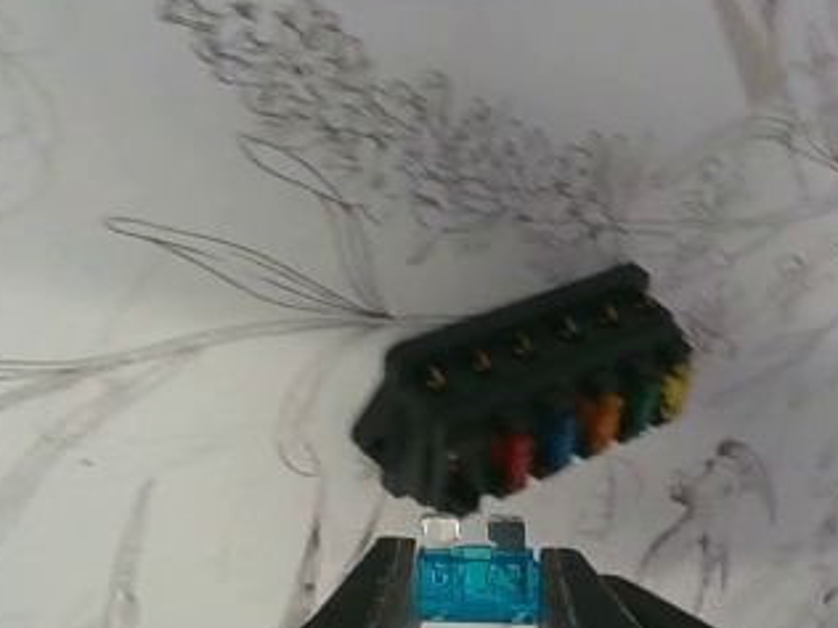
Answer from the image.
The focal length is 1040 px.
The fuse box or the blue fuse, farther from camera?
the fuse box
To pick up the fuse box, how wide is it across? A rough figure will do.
2 inches
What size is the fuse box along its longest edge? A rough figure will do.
4 inches
